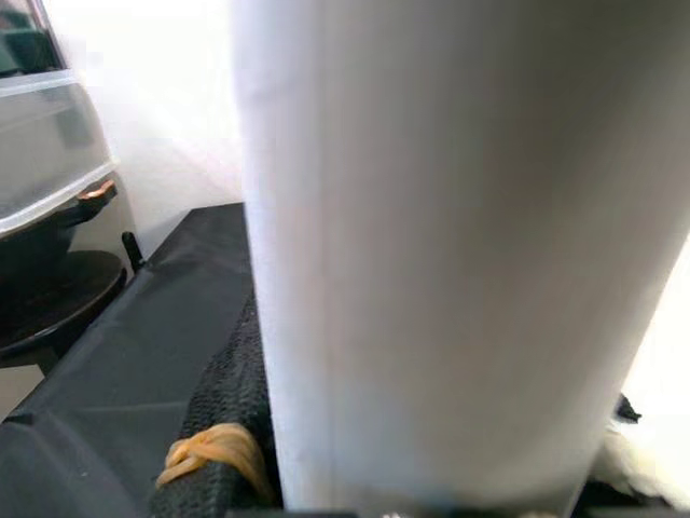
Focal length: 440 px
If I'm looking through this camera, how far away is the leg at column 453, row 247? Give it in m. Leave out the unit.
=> 0.05
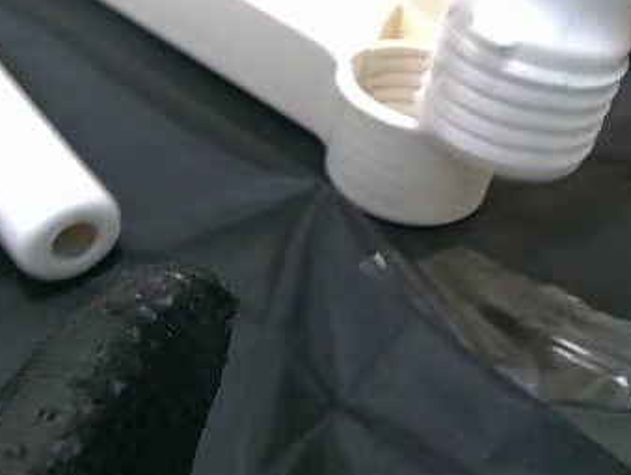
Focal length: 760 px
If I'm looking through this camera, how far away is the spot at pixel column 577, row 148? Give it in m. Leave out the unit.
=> 0.19
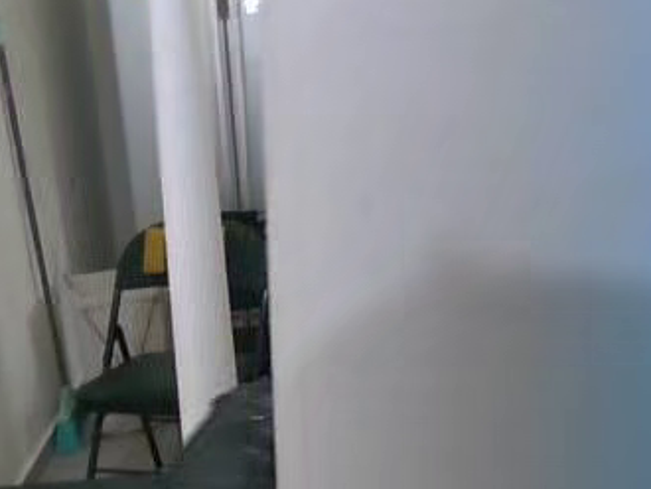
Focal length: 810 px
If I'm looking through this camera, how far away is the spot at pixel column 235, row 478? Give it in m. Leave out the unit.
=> 0.07
